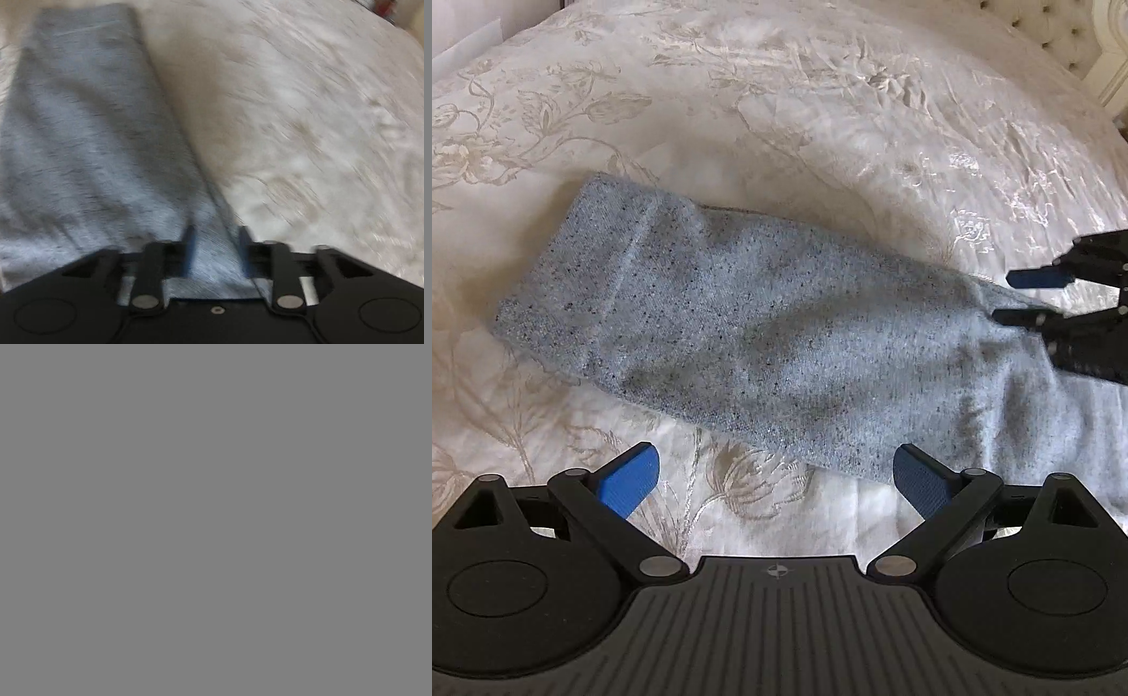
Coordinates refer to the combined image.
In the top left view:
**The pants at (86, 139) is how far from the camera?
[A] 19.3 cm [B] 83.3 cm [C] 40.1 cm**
A

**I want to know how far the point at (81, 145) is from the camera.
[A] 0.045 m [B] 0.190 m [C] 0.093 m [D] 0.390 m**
B

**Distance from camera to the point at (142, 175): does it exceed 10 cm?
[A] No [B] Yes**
B

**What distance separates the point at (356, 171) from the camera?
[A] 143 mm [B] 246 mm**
B

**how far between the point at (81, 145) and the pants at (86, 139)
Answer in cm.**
0.7 cm

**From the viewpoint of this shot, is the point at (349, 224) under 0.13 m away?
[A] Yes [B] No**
B

